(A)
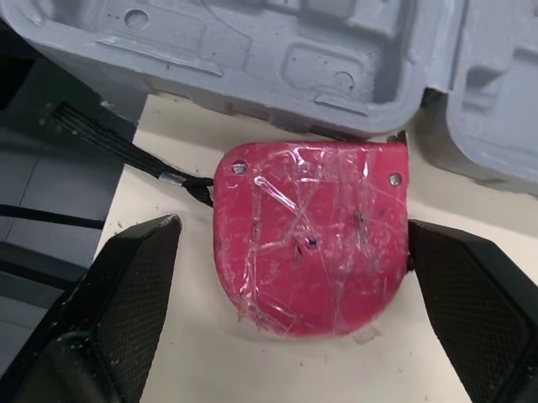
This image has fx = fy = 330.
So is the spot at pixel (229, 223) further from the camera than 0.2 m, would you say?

No.

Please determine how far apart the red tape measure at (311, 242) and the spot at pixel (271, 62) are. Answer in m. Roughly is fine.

About 0.06 m.

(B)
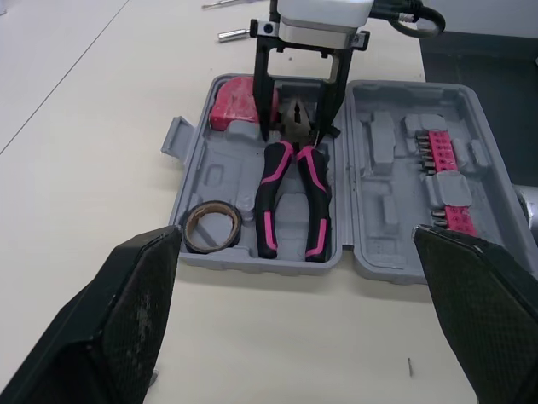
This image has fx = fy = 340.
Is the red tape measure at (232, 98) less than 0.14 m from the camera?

No.

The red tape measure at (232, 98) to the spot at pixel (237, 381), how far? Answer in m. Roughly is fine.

About 0.23 m.

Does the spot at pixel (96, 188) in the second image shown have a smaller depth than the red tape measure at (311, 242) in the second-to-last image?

No.

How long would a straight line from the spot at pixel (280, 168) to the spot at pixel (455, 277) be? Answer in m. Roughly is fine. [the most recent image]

About 0.18 m.

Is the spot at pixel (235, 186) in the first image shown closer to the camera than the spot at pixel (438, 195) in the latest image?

Yes.

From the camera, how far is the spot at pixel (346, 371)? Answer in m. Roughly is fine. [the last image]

About 0.19 m.

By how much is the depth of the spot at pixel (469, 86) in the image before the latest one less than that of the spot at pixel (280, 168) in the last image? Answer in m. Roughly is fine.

0.15 m.

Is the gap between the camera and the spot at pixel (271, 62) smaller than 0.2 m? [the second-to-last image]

Yes.

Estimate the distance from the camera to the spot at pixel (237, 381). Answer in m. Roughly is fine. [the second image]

About 0.19 m.

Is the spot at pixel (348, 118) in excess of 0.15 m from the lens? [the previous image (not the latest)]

No.

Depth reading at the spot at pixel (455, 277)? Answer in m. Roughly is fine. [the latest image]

About 0.08 m.

